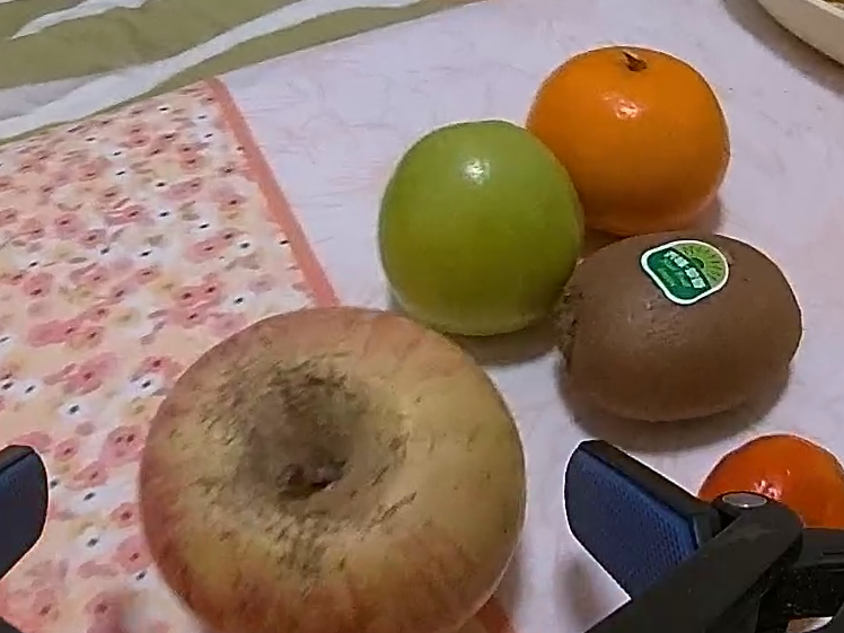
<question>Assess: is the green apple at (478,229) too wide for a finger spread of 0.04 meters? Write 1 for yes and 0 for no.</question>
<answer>1</answer>
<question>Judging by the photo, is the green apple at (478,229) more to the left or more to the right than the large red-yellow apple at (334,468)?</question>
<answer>Right</answer>
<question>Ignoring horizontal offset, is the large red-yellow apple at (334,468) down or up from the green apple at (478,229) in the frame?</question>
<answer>Down</answer>
